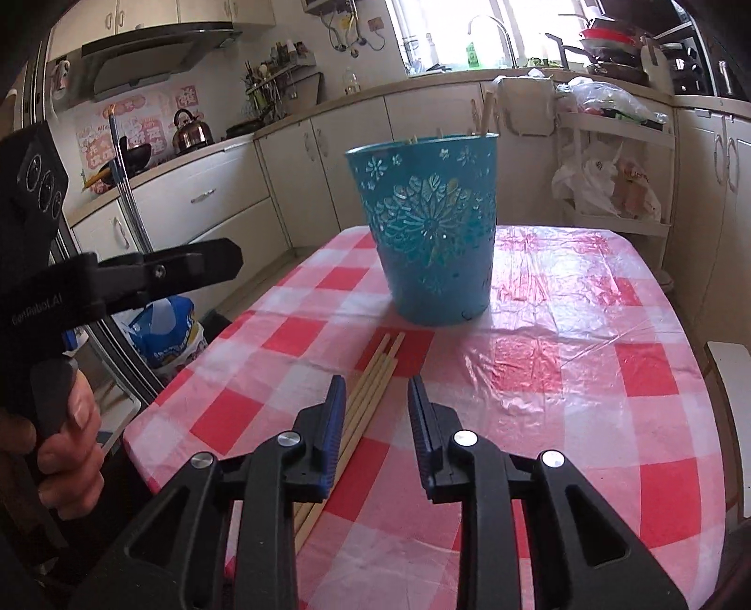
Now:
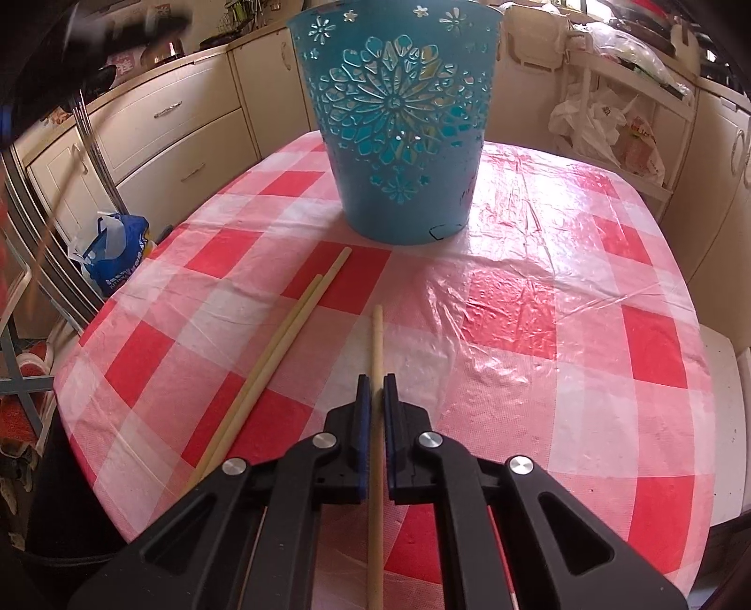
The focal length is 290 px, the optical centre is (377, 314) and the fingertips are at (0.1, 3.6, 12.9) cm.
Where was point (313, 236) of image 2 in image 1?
[371, 323]
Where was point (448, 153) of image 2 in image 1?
[470, 254]
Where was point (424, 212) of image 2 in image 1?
[456, 300]
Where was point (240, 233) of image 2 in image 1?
[306, 321]
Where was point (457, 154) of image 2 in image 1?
[477, 254]
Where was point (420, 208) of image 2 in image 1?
[453, 297]
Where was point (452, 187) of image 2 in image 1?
[475, 279]
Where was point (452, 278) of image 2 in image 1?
[481, 348]
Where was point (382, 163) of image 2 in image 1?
[424, 266]
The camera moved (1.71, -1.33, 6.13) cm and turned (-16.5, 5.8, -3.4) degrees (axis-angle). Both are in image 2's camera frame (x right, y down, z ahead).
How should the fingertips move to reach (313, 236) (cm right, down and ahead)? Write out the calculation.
Same point in image 1: (371, 323)
Lens distortion: too large to triangulate
Depth ~ 21.4 cm
Right of the camera ~ -4.9 cm
Down from the camera ~ -6.0 cm
Offset = (right, down, depth) - fingertips = (-4.9, -6.0, 21.4) - (0.1, 3.6, 12.9) = (-5.0, -9.6, 8.5) cm
If I closed now, would that point be between the fingertips? no
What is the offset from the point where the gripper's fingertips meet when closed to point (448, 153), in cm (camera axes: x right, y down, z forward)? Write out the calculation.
Same point in image 1: (470, 254)
Lens distortion: too large to triangulate
Depth ~ 14.2 cm
Right of the camera ~ 4.1 cm
Down from the camera ~ -9.2 cm
Offset = (right, down, depth) - fingertips = (4.1, -9.2, 14.2) - (0.1, 3.6, 12.9) = (4.0, -12.8, 1.3) cm
If I closed now, would that point be between the fingertips? no
